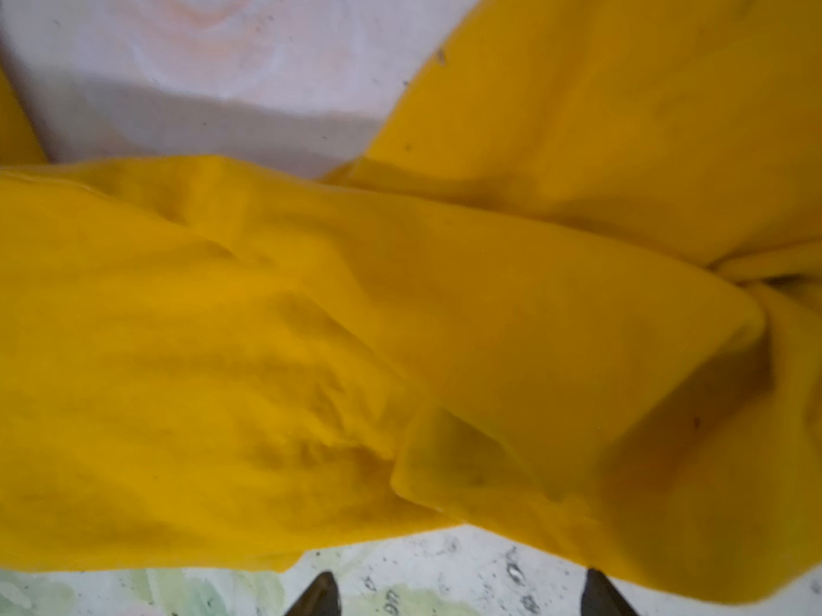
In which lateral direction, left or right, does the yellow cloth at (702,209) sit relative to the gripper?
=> right
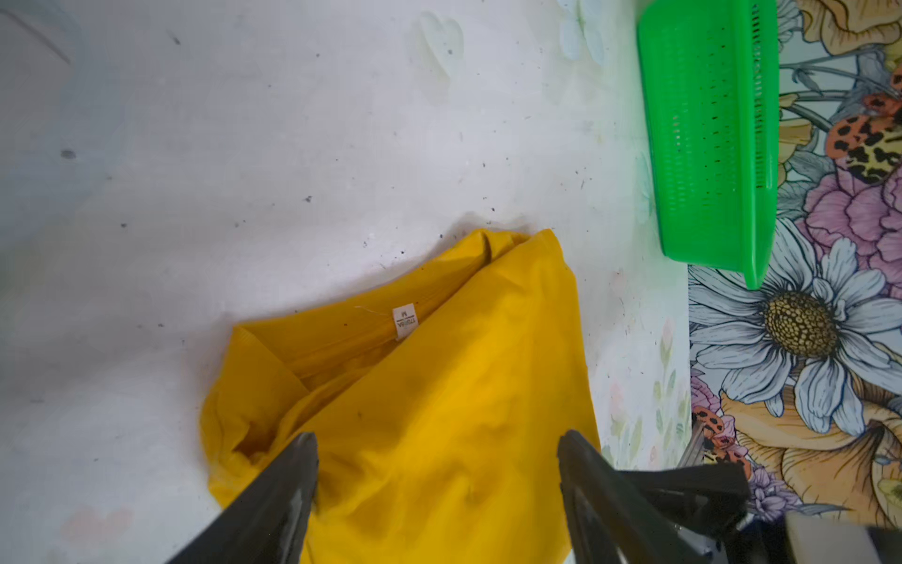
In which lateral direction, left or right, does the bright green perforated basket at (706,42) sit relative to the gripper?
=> right
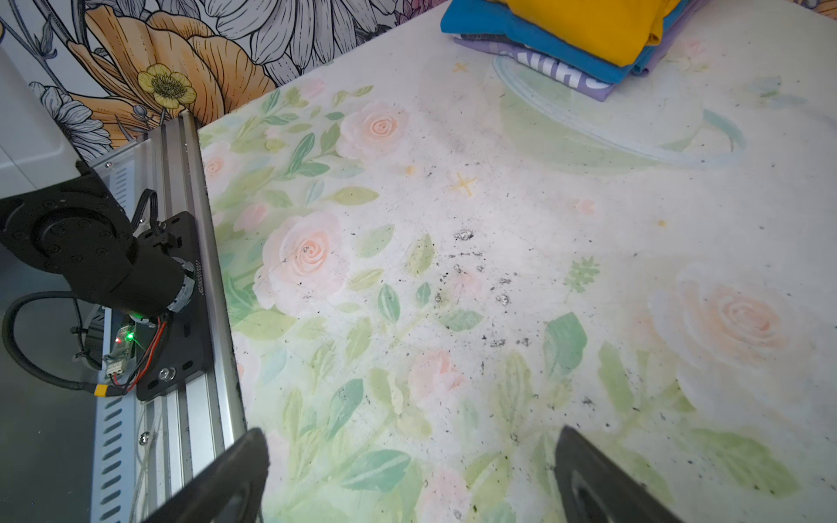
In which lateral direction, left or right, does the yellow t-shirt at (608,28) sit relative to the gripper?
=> right
